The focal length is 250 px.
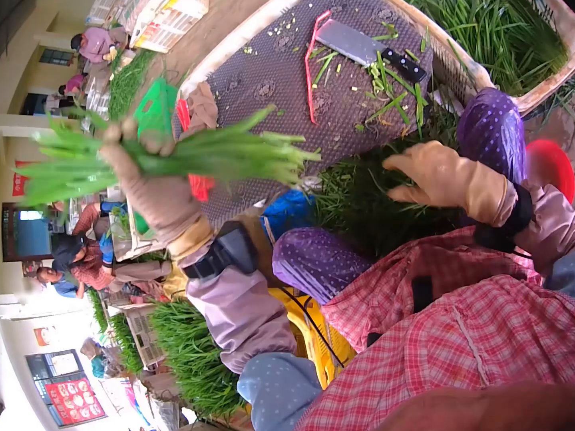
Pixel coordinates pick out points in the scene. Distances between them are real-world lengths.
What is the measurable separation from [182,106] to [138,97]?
1800 millimetres

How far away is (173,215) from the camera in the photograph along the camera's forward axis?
0.252 meters

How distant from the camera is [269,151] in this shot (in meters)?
0.309

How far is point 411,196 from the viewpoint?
31.2 cm

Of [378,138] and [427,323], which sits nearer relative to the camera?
[427,323]

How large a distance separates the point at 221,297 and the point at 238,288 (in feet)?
0.087

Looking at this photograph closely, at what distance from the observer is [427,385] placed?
130 millimetres

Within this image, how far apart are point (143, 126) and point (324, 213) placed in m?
1.078

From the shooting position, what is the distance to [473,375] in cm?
11.2

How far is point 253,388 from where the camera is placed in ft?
0.760

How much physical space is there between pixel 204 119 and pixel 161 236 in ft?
1.534

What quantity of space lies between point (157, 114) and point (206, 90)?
70.7 centimetres

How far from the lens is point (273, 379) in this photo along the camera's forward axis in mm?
235

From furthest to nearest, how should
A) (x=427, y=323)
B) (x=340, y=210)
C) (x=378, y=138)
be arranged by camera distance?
(x=340, y=210) > (x=378, y=138) > (x=427, y=323)

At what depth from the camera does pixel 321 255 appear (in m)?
0.473

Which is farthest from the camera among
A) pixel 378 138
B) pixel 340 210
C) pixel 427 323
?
pixel 340 210

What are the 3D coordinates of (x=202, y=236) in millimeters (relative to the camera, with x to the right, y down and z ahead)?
(-102, 26, 284)

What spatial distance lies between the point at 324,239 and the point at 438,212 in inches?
10.92

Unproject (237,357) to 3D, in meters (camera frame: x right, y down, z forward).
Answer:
(-0.062, 0.181, 0.270)

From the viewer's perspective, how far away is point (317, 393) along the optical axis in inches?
9.01

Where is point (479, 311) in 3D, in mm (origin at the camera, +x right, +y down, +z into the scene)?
(198, 102, 181)

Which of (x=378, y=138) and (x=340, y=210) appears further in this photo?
(x=340, y=210)
